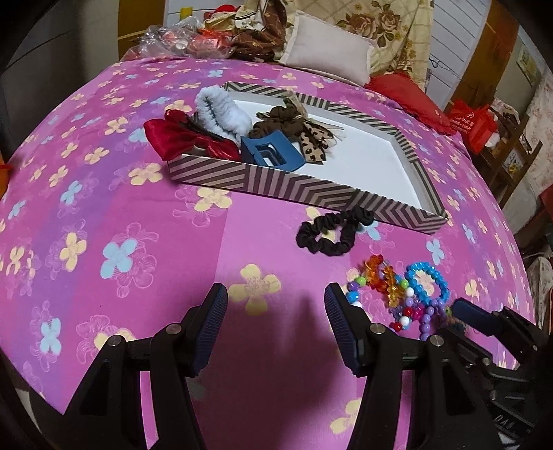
**Question:** How much farther into the scene does the spot at (329, 262) lie than the spot at (126, 280)?
**Answer:** Approximately 46 millimetres.

**Question:** How much farther into the scene does the spot at (282, 136) lie than the spot at (193, 342)?
**Answer:** Approximately 146 millimetres.

**Question:** Say how far the black scrunchie at (331, 232) is from the spot at (193, 342).
**Answer:** My estimate is 162 millimetres.

**Question:** Judging from the image, how far is the spot at (351, 236) from the spot at (362, 200)?
**Answer:** 37 millimetres

